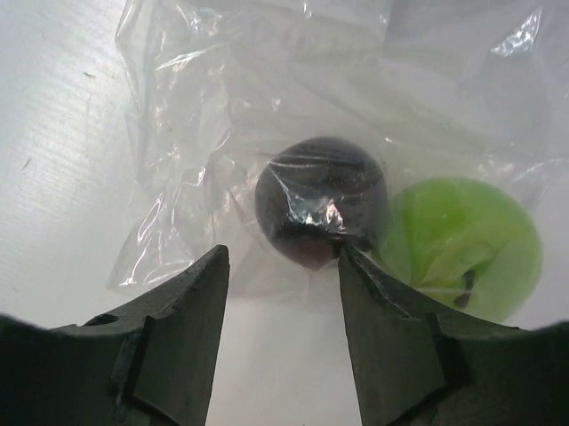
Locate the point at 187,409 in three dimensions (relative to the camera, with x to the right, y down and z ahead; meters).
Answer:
(-0.025, 0.049, 0.086)

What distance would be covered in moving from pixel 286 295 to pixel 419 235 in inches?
3.59

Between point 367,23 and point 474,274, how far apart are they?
0.145 metres

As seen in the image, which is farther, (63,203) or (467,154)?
(467,154)

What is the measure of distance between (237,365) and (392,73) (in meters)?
0.207

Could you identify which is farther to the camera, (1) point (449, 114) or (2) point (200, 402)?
(1) point (449, 114)

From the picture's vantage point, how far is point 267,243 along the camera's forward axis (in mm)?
211

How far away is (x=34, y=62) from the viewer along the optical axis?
17.4 centimetres

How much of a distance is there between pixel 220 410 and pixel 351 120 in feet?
0.694

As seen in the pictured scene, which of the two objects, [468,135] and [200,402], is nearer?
[200,402]

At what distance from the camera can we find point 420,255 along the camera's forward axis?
0.570 feet

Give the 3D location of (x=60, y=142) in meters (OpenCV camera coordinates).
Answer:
(-0.121, -0.038, 0.184)

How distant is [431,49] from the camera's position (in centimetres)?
19.5

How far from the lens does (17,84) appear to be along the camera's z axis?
0.175 metres

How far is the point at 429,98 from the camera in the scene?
0.202 metres

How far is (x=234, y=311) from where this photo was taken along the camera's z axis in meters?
0.221

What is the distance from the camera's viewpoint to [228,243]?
209 mm

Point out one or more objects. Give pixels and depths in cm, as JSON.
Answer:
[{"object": "light green round fruit", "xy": [462, 240], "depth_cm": 17.3}, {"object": "blackish round fruit", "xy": [320, 200], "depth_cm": 15.4}]
